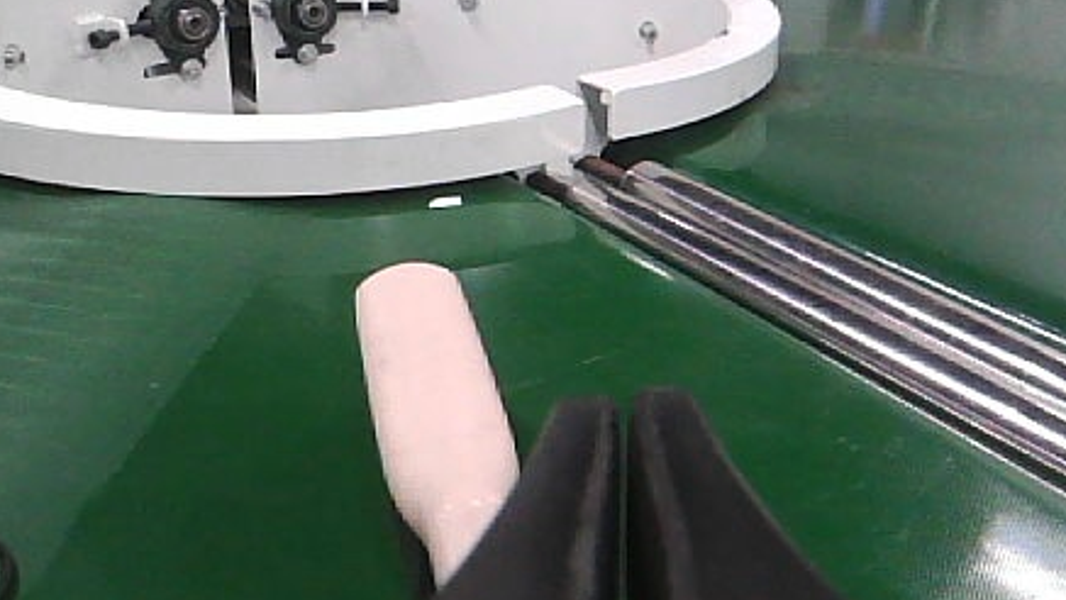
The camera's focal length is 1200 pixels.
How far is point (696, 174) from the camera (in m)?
0.714
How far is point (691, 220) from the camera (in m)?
0.638
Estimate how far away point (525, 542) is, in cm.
8.8
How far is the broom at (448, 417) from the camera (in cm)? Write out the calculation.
Actual size ≈ 3.7 cm
Edges: (377, 435), (500, 405)
Apparent size = √((500 - 377)² + (435 - 405)²) = 127 px
Depth = focal length × actual size / apparent size = 1200 × 3.7 / 127 = 35.0 cm
